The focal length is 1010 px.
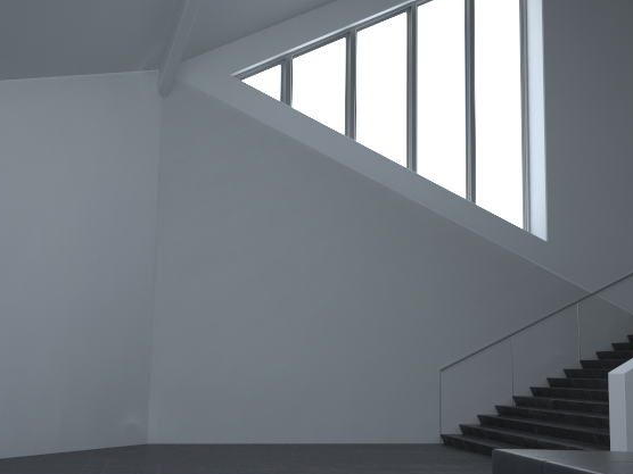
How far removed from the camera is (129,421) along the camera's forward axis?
15.2m

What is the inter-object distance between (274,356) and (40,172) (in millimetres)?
5327

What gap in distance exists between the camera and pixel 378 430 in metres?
17.3

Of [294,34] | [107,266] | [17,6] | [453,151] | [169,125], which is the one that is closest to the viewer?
[17,6]

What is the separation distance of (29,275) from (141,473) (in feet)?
10.9

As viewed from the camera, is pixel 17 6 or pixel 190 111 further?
pixel 190 111

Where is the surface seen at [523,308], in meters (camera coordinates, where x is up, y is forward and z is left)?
(-1.31, 18.88, -3.77)

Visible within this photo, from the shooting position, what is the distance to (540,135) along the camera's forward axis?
64.6 feet

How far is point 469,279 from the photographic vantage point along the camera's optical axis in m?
18.5

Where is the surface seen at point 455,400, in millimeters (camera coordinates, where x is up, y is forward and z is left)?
(-2878, 18063, -2438)

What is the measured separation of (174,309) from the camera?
52.7 feet

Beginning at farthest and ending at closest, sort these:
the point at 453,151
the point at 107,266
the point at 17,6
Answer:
1. the point at 453,151
2. the point at 107,266
3. the point at 17,6

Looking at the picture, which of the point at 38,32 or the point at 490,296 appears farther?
the point at 490,296

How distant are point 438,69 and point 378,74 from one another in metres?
1.33

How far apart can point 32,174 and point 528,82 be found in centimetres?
1076

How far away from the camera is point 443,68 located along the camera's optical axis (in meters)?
19.5

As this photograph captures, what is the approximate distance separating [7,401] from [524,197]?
11.1m

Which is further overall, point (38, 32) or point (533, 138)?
point (533, 138)

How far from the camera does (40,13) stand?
492 inches

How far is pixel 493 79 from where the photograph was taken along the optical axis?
65.5ft

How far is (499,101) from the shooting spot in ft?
65.5

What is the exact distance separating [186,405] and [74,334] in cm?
272

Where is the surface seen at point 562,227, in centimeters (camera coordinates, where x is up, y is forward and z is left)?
(18, 1948, -465)
